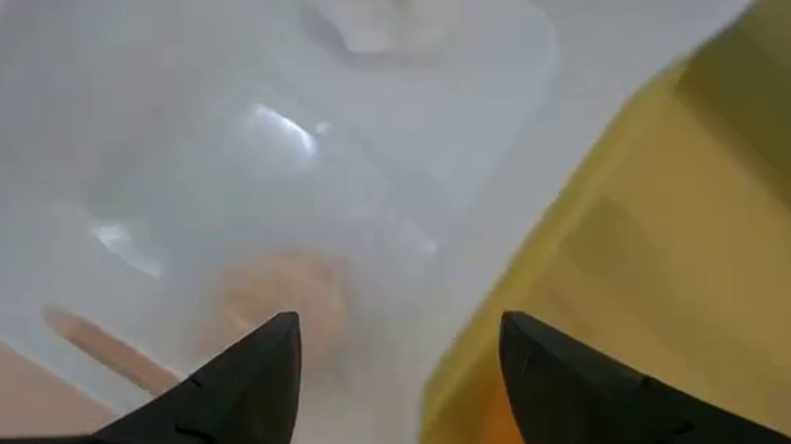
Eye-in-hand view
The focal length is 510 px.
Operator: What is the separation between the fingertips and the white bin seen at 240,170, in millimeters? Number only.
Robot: 109
